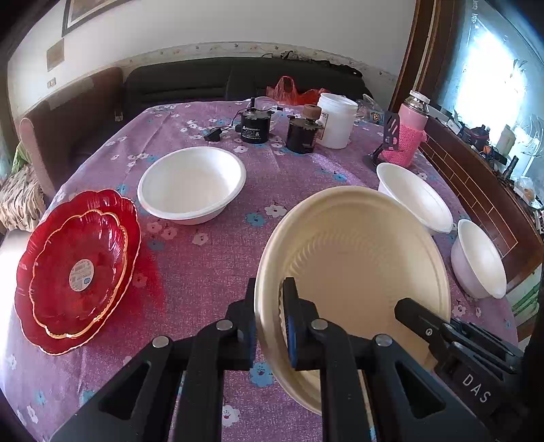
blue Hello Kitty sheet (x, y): No blue Hello Kitty sheet in view
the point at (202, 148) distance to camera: 269 mm
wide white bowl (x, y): (192, 184)
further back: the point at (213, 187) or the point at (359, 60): The point at (359, 60)
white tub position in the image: (337, 119)
